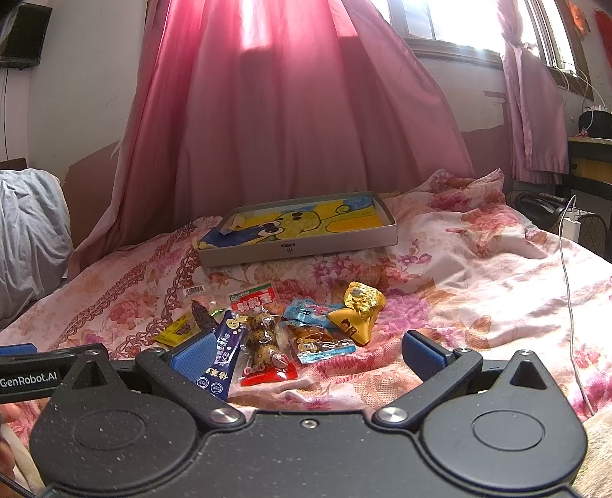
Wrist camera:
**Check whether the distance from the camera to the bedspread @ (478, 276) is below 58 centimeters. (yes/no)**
Yes

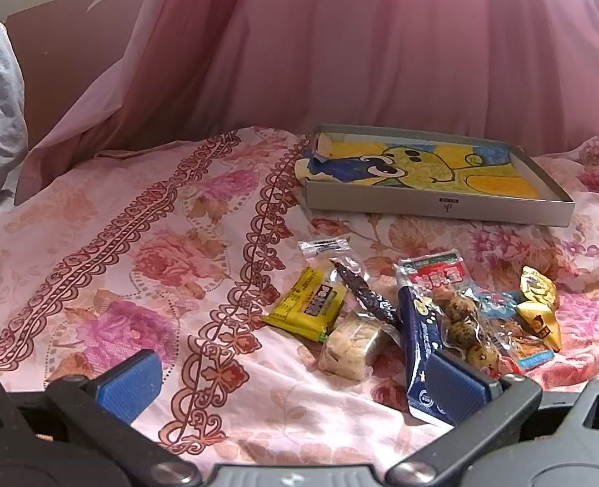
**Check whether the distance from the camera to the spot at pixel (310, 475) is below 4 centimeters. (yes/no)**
No

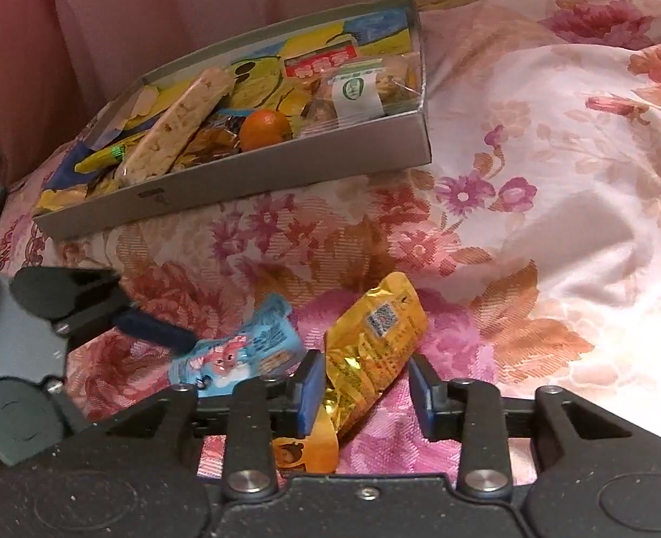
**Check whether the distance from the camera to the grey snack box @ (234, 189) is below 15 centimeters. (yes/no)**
No

